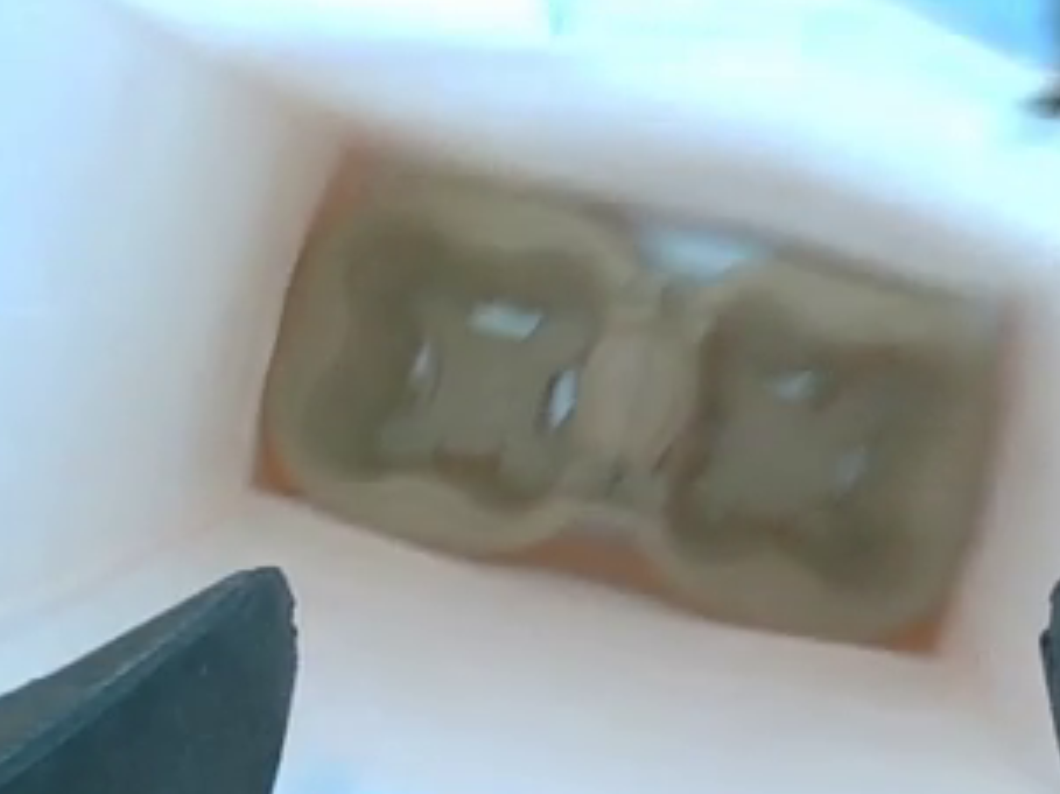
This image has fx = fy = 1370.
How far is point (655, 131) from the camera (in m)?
0.300
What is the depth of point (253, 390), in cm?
38.6
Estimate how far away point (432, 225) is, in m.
0.415
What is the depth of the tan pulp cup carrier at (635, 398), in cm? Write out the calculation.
Actual span ≈ 9.8 cm
Edges: (591, 576), (668, 267)
Apparent span = √((668 - 591)² + (576 - 267)²) = 318 px
Depth = focal length × actual span / apparent span = 1370 × 9.8 / 318 = 42.2 cm
